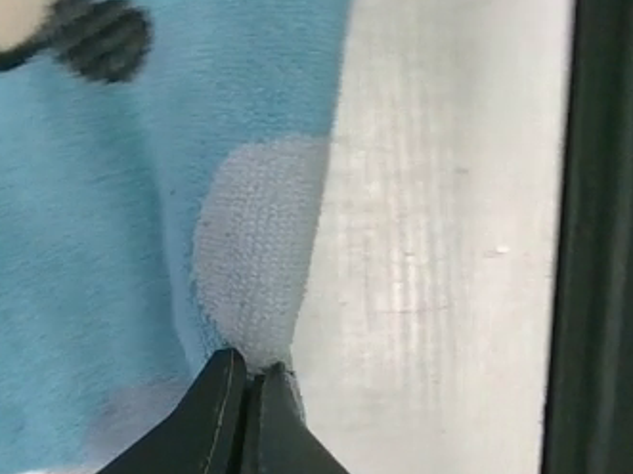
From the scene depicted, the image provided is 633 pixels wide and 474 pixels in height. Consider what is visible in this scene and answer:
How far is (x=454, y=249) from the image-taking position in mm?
214

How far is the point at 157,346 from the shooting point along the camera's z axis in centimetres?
19.4

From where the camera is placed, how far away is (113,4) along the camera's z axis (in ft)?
0.59

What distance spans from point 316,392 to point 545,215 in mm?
82

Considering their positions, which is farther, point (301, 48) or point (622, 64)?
point (622, 64)

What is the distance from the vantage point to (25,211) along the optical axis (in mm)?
185

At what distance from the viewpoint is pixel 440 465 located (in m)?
0.23

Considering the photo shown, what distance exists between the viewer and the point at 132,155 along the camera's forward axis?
7.27 inches

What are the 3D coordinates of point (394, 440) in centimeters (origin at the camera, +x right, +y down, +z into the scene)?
(2.3, 6.1, 22.2)

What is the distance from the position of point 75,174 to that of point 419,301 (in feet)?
0.33

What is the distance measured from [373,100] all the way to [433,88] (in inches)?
0.64

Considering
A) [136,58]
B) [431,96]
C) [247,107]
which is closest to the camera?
[247,107]

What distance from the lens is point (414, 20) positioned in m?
0.20

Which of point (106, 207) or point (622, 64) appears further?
point (622, 64)

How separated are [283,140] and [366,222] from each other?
0.06 m

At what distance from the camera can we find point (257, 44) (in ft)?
0.54

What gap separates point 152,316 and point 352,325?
57 millimetres

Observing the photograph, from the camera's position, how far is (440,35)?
20.3 centimetres

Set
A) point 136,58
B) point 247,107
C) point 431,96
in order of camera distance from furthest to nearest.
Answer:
point 431,96 > point 136,58 > point 247,107

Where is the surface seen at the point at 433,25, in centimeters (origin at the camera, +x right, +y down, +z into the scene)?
(3.0, -5.5, 20.2)

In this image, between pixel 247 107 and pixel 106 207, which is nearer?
pixel 247 107

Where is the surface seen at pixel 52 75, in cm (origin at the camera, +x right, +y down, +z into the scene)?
(-6.4, -3.9, 18.2)
